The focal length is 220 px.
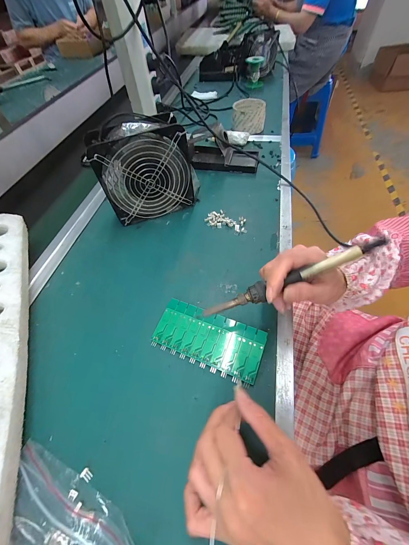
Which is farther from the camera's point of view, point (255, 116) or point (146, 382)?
point (255, 116)

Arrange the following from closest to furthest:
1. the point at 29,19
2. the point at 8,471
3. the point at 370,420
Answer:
the point at 8,471, the point at 370,420, the point at 29,19

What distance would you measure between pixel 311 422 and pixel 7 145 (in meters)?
0.80

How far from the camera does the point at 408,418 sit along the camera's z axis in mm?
256

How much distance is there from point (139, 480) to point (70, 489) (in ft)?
0.21

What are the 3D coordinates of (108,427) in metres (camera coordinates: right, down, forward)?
(-0.113, 0.182, 0.262)

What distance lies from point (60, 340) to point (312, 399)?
40.0 cm

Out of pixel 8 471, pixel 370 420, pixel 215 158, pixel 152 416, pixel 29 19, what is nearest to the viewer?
pixel 8 471

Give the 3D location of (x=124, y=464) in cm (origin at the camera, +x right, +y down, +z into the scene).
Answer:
(-8.7, 20.7, 24.0)

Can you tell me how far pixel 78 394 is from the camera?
0.917ft

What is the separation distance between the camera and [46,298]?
35.0 cm

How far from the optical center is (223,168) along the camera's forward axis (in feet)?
1.65

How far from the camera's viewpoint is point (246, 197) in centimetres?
45.4

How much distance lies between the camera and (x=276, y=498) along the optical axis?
149mm

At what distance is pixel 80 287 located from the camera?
35.8cm

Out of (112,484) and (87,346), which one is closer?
(112,484)

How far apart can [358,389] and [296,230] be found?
4.107 feet

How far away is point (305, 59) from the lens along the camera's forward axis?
141.1 cm

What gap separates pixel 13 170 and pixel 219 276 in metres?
0.53

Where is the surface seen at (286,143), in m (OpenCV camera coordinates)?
(0.202, -0.316, 0.547)

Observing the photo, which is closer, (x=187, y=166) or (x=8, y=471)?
(x=8, y=471)

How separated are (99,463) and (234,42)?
125.2 centimetres

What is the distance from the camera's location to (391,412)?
27.5cm
